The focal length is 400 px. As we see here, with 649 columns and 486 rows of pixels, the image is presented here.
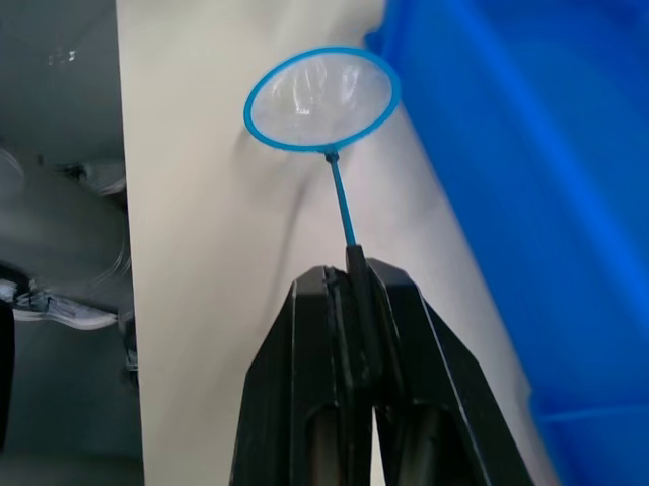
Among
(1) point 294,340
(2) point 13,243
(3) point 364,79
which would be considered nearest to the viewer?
(1) point 294,340

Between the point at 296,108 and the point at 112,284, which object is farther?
the point at 112,284

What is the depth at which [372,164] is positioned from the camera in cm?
21.0

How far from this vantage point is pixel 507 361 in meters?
0.16

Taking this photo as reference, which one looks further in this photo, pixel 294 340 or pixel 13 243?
pixel 13 243

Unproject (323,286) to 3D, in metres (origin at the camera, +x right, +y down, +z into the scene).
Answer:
(0.000, 0.009, 0.075)

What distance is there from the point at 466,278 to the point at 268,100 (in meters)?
0.12

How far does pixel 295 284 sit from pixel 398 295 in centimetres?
2.0

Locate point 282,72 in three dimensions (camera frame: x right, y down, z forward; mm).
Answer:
(-20, -79, 186)

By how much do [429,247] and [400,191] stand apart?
0.110ft

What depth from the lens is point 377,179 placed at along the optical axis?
0.676 ft

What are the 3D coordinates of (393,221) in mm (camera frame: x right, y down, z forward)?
(34, -9, 195)

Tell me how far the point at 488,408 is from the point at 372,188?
0.506 feet

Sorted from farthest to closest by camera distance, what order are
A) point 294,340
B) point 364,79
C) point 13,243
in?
1. point 13,243
2. point 364,79
3. point 294,340

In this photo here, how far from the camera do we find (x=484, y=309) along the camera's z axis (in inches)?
6.90

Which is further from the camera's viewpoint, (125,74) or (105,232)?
(105,232)

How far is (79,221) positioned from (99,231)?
0.072 ft

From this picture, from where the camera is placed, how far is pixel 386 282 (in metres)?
0.07

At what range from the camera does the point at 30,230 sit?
0.31 meters

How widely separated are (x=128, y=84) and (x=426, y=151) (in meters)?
0.17

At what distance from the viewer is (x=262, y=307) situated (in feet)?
0.56

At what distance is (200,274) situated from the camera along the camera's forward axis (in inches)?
6.98

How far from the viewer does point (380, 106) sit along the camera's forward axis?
0.548 ft
